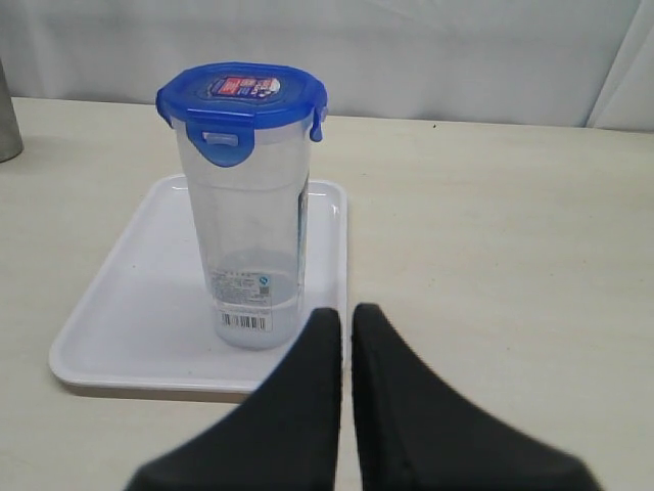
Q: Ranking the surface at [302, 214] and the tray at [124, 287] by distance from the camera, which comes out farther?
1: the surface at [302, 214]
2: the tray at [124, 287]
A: 2
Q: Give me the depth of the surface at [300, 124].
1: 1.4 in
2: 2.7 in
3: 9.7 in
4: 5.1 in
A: 3
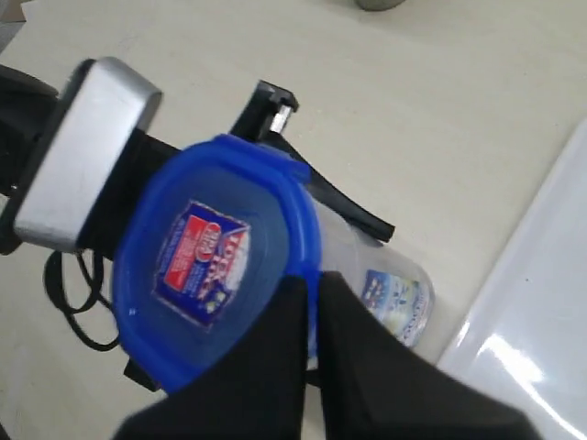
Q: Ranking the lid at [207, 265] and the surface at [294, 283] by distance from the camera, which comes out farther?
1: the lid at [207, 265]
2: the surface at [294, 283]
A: 1
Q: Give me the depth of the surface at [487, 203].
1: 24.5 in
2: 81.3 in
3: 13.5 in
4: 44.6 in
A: 3
